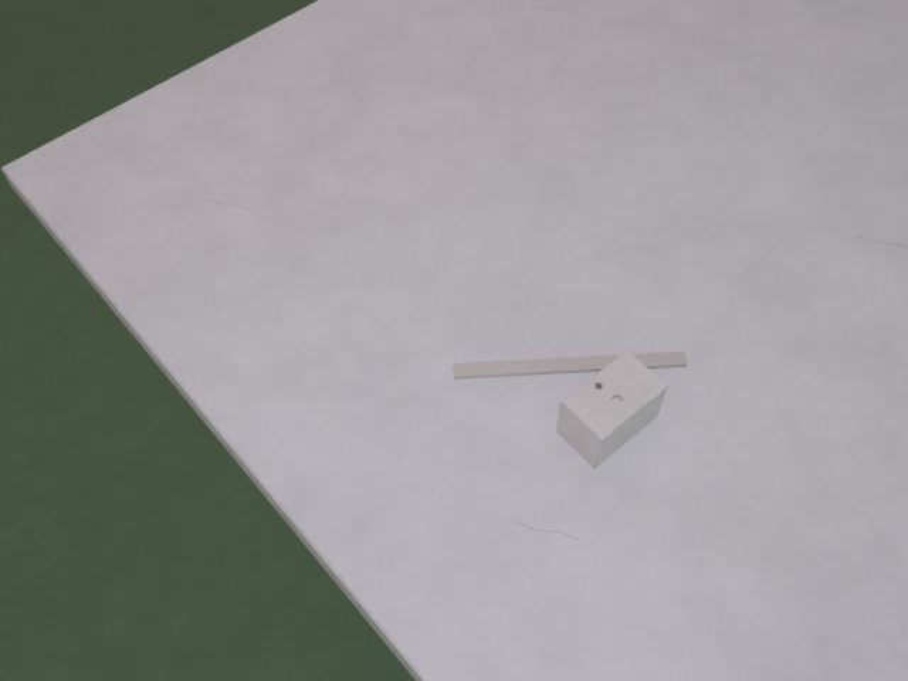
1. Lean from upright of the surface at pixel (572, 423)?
~1°
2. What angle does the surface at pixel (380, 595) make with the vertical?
~90°
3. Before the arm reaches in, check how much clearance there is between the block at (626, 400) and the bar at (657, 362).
~0.010 m
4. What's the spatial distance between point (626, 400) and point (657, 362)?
~0.080 m
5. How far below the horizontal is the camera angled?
~57°
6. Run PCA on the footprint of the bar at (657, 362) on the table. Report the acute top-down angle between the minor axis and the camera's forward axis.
~4°
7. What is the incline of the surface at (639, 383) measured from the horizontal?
~0°
